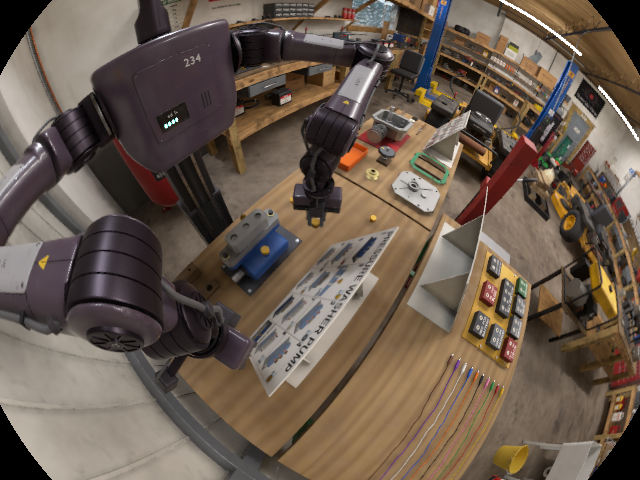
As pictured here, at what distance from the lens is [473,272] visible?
0.71m

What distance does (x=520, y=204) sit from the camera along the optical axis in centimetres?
229.9

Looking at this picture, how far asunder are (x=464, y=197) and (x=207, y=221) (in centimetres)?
263.0

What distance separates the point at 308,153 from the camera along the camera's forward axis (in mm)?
374

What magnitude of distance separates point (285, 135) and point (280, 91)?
2.101 feet

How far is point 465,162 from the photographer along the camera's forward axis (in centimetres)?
257.9

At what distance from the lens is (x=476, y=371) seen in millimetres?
513

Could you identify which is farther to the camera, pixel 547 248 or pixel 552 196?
pixel 552 196

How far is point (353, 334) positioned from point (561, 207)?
188.37 inches

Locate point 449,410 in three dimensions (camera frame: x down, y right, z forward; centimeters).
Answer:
(54.2, 41.1, 44.9)

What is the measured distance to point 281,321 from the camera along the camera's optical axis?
1.628ft

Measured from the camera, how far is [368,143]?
1.04 m

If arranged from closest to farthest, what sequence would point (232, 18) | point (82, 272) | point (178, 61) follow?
point (82, 272), point (178, 61), point (232, 18)

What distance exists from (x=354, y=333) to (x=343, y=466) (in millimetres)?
429

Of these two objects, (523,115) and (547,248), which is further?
(523,115)

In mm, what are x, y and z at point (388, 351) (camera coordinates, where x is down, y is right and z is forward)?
(329, 202, 560)

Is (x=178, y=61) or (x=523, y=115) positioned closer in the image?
(x=178, y=61)

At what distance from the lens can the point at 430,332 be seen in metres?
0.59

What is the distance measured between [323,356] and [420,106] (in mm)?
4620

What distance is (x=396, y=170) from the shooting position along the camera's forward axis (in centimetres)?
95.3

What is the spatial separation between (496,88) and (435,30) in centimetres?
420.9

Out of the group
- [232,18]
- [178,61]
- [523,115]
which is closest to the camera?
[178,61]

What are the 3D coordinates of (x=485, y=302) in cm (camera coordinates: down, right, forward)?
(23.4, 62.1, 62.4)
